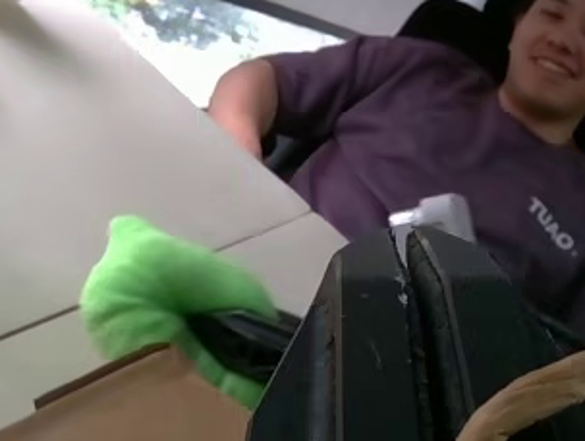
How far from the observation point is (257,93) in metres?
0.952

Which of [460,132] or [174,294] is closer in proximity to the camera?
[174,294]

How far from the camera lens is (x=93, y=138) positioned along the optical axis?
1.788ft

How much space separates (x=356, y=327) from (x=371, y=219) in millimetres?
860

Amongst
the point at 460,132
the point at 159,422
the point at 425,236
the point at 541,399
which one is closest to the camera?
the point at 541,399

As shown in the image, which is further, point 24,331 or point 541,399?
point 24,331

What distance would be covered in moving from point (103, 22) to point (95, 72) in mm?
113

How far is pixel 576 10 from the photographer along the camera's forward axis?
905 millimetres

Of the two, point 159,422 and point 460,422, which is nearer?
point 460,422

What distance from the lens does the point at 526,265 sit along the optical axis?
2.991 feet

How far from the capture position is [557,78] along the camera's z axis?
0.915 metres

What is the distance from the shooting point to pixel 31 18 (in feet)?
2.079

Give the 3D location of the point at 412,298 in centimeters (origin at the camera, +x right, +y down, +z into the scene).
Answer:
(1.2, 0.8, 7.8)

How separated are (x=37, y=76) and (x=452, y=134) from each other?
0.544 meters

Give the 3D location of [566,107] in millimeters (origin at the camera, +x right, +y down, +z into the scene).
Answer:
(341, -141, 930)

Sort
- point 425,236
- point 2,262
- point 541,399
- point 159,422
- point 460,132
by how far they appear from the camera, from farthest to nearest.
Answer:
point 460,132 > point 2,262 > point 159,422 > point 425,236 > point 541,399

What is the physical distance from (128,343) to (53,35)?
39.0 centimetres

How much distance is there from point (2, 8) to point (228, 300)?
398mm

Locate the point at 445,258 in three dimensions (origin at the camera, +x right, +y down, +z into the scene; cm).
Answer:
(1.6, 0.4, 7.9)

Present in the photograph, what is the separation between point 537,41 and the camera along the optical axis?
3.014ft

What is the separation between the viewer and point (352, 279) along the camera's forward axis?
80mm

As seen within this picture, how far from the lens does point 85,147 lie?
20.85 inches

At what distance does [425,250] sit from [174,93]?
645 mm
